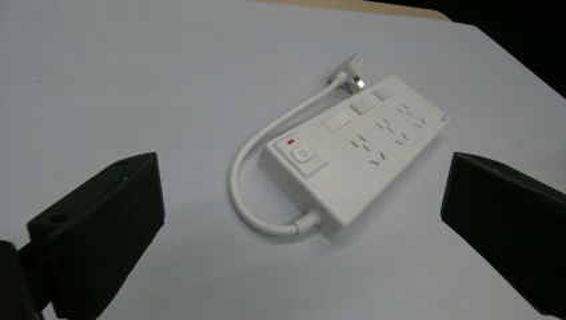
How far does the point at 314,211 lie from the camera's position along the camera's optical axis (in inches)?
8.34

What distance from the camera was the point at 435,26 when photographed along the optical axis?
0.564 meters

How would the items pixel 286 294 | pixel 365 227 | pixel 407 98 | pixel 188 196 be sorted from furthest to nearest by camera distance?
pixel 407 98, pixel 365 227, pixel 188 196, pixel 286 294

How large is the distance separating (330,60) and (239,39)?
117 millimetres

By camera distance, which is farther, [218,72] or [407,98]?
[407,98]

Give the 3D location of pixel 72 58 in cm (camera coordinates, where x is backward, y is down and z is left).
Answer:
(-25.3, -9.0, 18.6)

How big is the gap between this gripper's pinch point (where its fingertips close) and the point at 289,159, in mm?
108

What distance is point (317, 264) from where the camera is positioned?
202mm

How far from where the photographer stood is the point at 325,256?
207mm

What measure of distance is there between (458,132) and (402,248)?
20.1 cm

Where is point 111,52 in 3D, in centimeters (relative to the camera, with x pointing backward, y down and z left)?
(-27.1, -10.2, 16.2)

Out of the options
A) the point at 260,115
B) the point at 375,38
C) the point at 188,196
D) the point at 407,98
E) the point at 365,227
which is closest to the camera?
the point at 188,196

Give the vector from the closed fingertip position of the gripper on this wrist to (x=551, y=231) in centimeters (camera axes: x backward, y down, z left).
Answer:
(4.8, 1.4, -4.9)

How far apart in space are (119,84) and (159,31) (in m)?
0.095

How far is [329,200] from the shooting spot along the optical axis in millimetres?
209

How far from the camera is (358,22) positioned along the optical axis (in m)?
0.470

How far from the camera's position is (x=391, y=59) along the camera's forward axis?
16.51 inches

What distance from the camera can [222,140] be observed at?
24.6cm

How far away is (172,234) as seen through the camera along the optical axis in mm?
188

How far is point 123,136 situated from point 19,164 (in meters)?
0.063

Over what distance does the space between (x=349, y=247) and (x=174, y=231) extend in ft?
0.412

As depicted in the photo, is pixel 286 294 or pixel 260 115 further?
pixel 260 115

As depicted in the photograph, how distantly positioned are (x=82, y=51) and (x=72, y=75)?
35 millimetres

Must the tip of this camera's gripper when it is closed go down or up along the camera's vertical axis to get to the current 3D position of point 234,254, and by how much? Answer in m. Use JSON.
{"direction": "down", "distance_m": 0.060}

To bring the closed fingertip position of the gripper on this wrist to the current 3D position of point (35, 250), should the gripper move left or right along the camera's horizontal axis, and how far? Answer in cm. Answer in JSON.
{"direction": "left", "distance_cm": 5.6}

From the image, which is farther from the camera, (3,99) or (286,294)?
(3,99)

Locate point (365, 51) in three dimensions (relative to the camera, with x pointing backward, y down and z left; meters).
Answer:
(-0.411, -0.155, -0.117)
